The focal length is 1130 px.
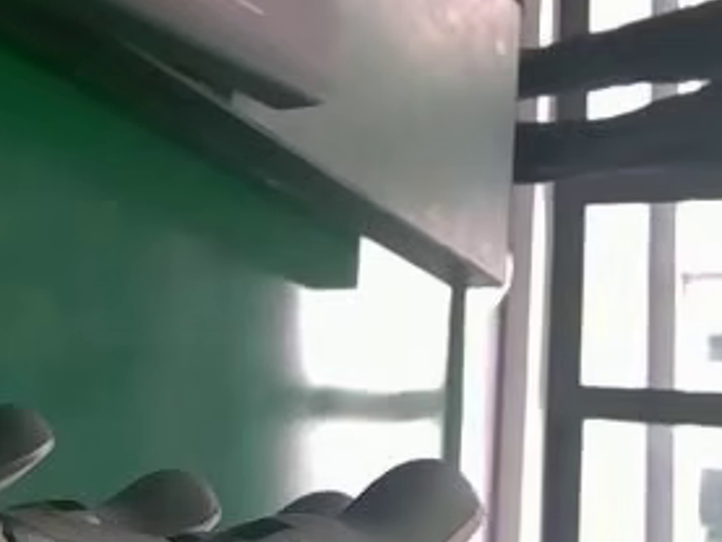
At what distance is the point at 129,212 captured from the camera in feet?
1.61

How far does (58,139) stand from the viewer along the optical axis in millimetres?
449

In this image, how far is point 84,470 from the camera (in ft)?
1.53

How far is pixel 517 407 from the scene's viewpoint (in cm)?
269.2
